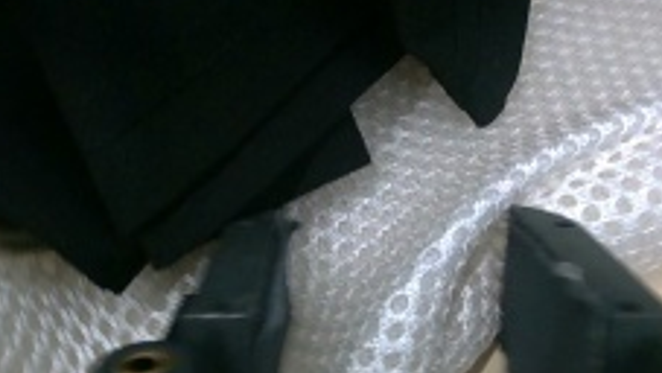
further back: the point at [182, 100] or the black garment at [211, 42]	black garment at [211, 42]
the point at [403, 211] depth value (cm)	10
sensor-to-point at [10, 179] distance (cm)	9
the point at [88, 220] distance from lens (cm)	10
